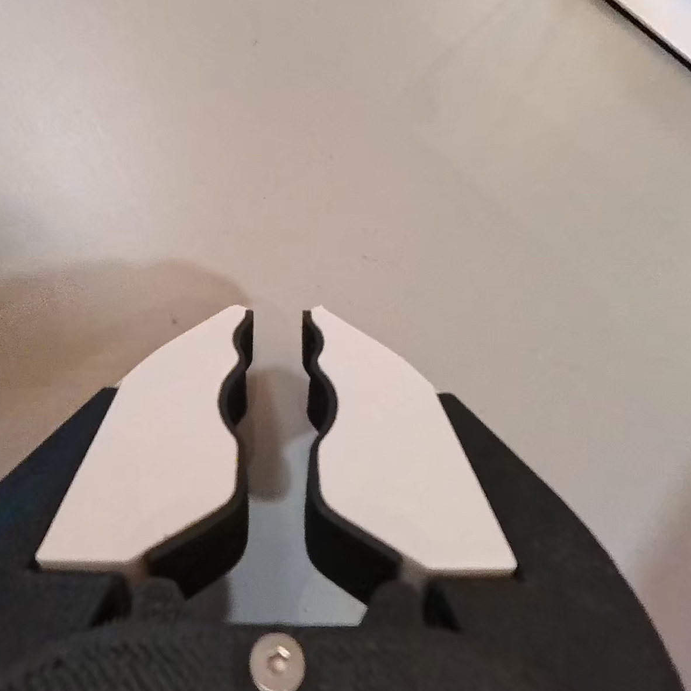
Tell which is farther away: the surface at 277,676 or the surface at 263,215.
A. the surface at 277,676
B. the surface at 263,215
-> B.
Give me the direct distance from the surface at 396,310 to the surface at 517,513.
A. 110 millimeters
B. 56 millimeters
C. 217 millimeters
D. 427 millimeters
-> A.
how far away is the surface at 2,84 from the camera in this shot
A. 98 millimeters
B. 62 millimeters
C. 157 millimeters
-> C.
